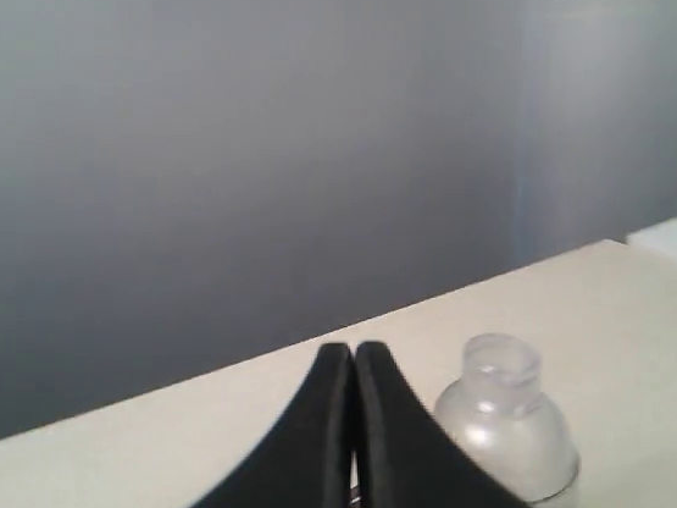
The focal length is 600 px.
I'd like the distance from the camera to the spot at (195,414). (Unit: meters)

0.648 meters.

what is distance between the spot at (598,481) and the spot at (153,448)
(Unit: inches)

16.3 inches.

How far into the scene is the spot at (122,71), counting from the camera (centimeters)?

84.0 centimeters.

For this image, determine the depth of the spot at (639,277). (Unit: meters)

0.899 meters.

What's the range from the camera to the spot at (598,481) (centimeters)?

53.7 centimeters.

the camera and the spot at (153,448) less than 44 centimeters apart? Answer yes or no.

No.

